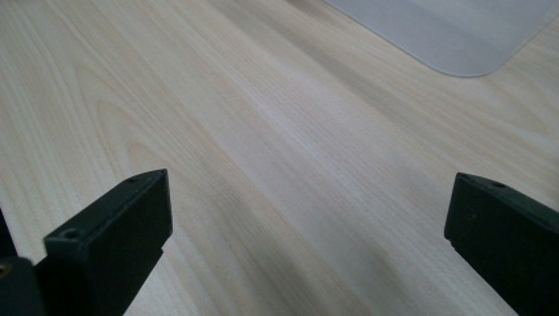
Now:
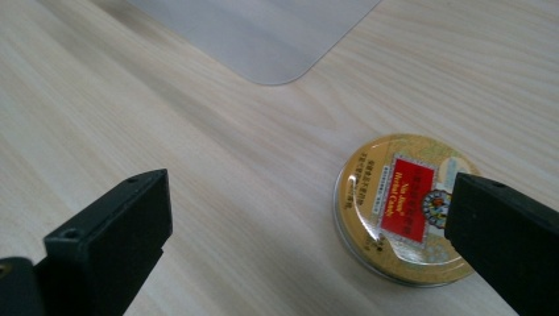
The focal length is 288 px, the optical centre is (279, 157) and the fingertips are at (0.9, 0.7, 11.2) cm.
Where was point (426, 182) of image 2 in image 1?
out of view
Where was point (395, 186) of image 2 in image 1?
out of view
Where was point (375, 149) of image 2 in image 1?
out of view
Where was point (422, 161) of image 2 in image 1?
out of view
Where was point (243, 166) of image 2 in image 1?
[440, 161]
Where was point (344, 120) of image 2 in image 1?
[557, 124]
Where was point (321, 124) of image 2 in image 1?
[527, 126]
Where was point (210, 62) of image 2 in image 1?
[385, 45]
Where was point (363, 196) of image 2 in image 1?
out of view
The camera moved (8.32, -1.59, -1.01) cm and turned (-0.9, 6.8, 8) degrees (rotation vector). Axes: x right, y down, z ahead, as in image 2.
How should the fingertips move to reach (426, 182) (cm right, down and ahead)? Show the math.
Match in image 1: out of view, so can't triangulate
Estimated depth ≈ 13.1 cm
Right of the camera = (x - centre x) × depth / focal length = (426 - 279) × 13.1 / 288 = 6.7 cm
Down from the camera = (y - centre y) × depth / focal length = (182 - 157) × 13.1 / 288 = 1.1 cm
Offset = (right, down, depth) - fingertips = (6.7, 1.1, 13.1) - (0.9, 0.7, 11.2) = (5.8, 0.4, 1.9) cm
Between the fingers? no
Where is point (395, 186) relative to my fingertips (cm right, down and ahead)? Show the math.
Match in image 1: out of view, so can't triangulate
Estimated depth ≈ 13.1 cm
Right of the camera = (x - centre x) × depth / focal length = (395 - 279) × 13.1 / 288 = 5.3 cm
Down from the camera = (y - centre y) × depth / focal length = (186 - 157) × 13.1 / 288 = 1.3 cm
Offset = (right, down, depth) - fingertips = (5.3, 1.3, 13.1) - (0.9, 0.7, 11.2) = (4.4, 0.6, 1.9) cm
Between the fingers? no
